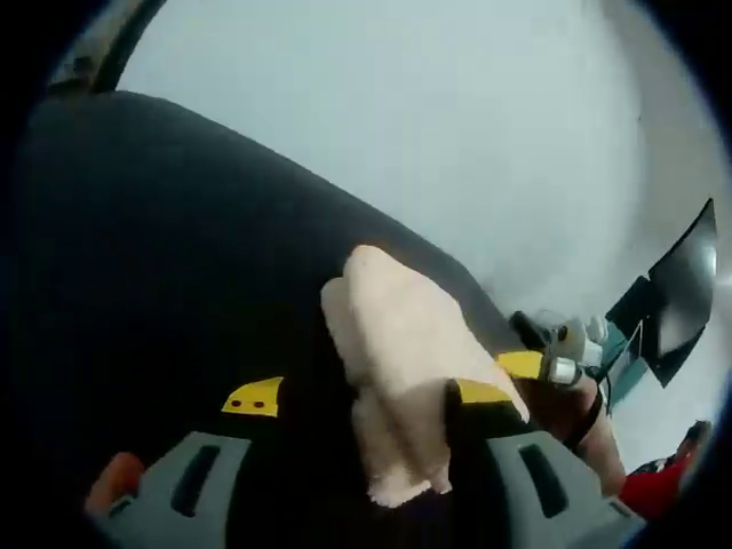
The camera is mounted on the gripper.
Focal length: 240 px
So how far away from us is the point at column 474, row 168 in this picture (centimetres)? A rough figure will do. 58 cm.
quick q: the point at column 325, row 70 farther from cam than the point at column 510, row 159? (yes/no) No.
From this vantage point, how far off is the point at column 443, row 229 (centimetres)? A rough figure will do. 70 cm.
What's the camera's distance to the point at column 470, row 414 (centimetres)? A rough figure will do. 8 cm.
